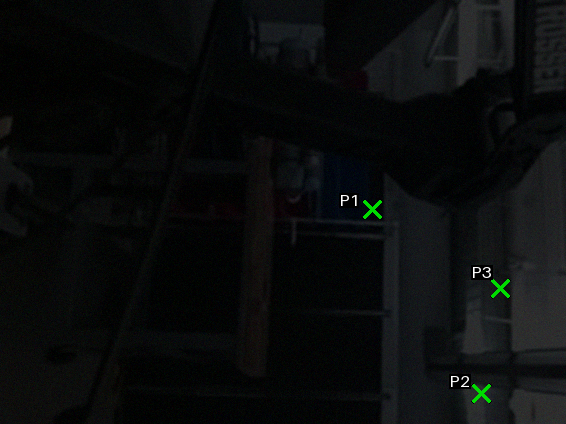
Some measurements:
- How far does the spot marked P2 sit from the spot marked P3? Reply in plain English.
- It comes to 0.70 meters.
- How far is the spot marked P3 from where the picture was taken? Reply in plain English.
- 4.41 meters or so.
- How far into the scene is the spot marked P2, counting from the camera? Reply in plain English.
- Around 4.49 meters.
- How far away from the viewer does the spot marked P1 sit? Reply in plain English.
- Close to 4.48 meters.
